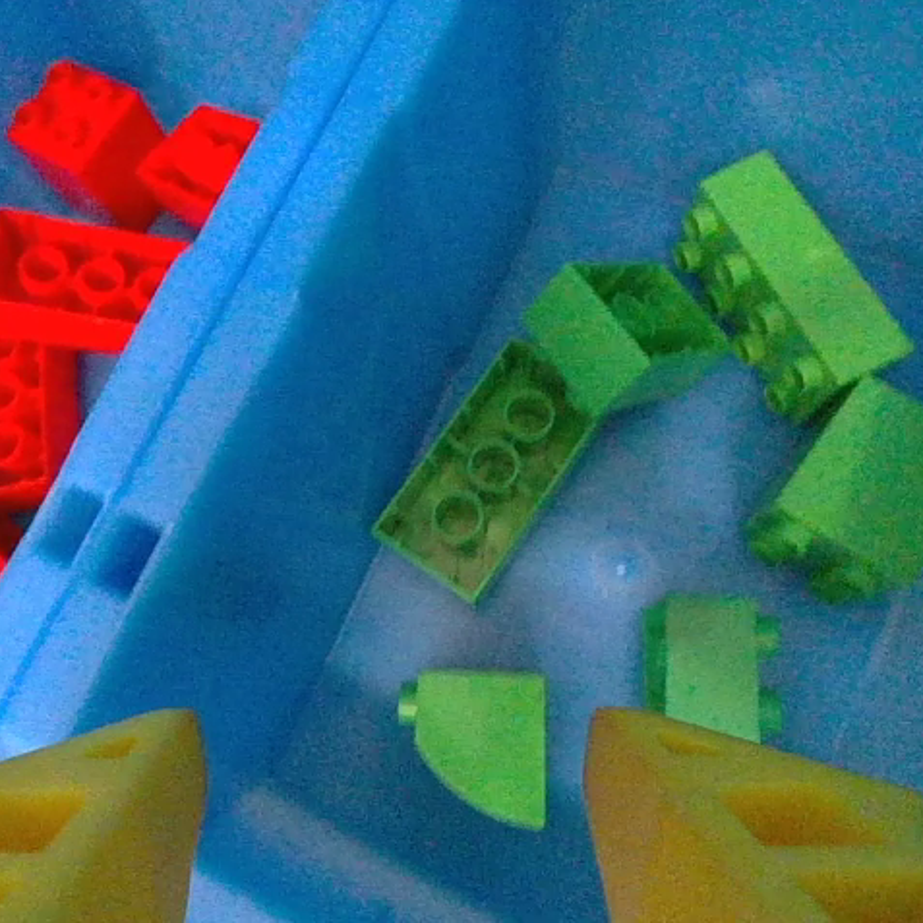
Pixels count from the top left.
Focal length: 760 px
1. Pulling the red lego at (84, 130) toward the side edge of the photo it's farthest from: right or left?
right
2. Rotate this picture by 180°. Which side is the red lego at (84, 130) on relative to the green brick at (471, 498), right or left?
right
